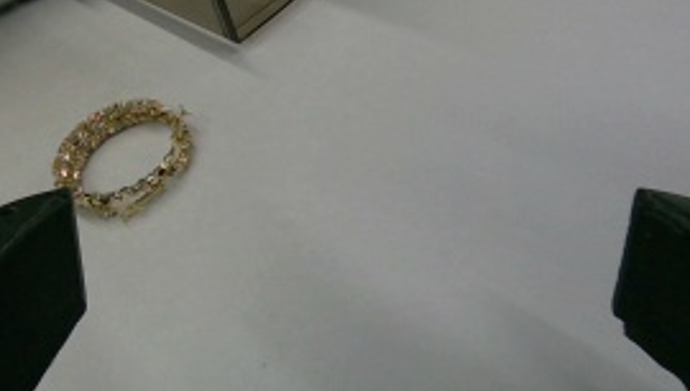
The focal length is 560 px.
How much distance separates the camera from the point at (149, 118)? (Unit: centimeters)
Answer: I'd say 18.6 cm.
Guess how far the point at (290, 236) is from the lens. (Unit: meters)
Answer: 0.151 m, roughly.
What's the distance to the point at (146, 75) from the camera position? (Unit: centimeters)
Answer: About 20.5 cm from the camera.
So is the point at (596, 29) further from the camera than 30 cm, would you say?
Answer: no
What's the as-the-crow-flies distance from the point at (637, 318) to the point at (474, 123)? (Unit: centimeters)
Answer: Approximately 8.7 cm.
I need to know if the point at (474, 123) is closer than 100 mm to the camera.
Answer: no
